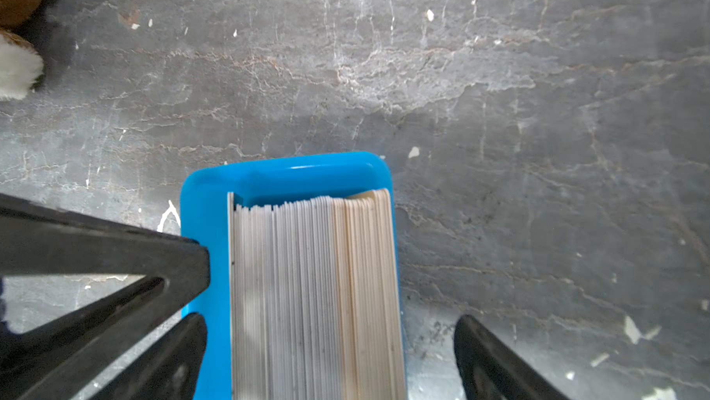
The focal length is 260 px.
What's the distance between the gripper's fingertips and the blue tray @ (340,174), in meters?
About 0.052 m straight-line.
